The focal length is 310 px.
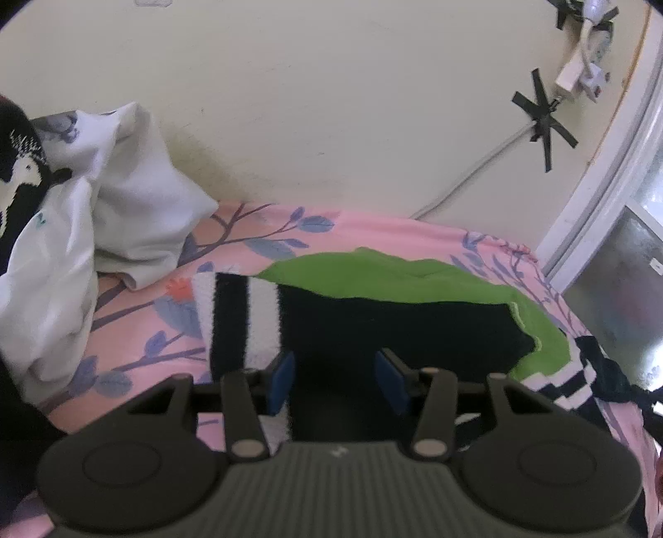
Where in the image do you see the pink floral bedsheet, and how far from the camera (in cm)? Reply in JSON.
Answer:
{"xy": [137, 335], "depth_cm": 16.0}

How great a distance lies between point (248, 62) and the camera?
0.667 ft

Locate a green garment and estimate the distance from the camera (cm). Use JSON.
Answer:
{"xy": [385, 275], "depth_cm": 28.7}

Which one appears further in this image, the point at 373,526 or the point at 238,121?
the point at 238,121

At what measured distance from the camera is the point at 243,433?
6.3 centimetres

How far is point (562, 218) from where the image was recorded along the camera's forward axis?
53.1 cm

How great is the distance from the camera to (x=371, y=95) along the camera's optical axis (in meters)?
0.264

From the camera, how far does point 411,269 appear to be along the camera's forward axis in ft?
1.073

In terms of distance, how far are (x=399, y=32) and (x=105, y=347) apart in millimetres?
352

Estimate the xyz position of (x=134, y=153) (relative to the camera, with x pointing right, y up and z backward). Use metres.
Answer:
(-0.146, 0.092, -0.167)

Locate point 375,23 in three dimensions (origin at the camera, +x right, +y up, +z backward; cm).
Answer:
(3.2, 24.0, -20.6)

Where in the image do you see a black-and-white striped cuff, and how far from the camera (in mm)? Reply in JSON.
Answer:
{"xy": [254, 318], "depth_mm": 176}

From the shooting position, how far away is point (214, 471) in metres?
0.050

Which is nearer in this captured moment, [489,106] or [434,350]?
[434,350]

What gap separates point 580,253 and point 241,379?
26.96 inches

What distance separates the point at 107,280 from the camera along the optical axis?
17.8 centimetres

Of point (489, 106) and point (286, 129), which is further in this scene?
point (489, 106)

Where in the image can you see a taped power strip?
[580, 70]

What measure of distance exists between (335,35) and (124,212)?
0.753ft

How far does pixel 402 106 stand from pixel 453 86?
7.1cm

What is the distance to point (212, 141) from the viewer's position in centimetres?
24.4
